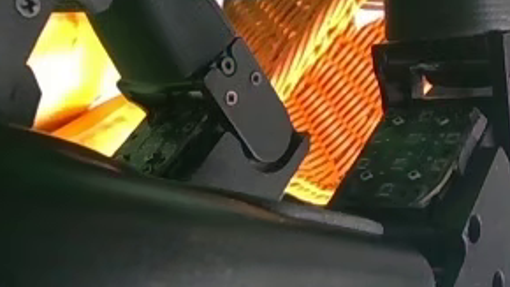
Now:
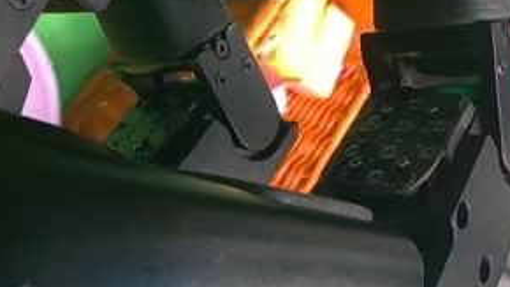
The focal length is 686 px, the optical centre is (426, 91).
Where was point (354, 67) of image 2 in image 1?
out of view
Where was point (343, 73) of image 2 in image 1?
out of view
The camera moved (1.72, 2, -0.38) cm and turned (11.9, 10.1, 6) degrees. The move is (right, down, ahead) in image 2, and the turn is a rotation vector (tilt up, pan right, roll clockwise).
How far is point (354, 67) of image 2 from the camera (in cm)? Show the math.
Same point in image 1: out of view, so can't triangulate
Estimated depth ~ 56.8 cm
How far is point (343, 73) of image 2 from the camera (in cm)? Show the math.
Same point in image 1: out of view, so can't triangulate
Estimated depth ~ 56.1 cm
